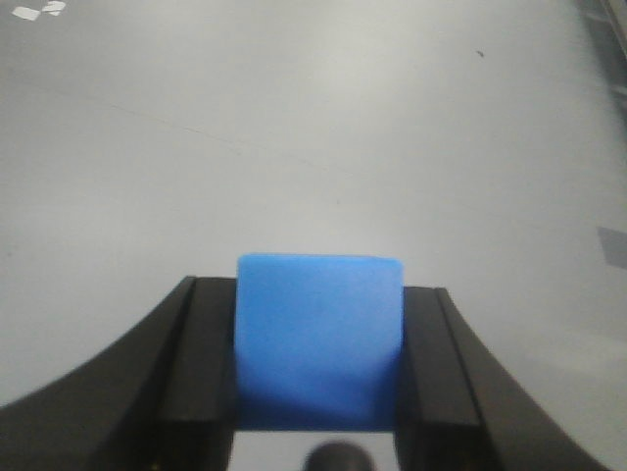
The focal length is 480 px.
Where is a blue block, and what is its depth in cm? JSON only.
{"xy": [319, 338], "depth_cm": 9.8}
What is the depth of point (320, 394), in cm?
9.8
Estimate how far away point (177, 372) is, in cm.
8.4
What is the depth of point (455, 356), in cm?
8.9
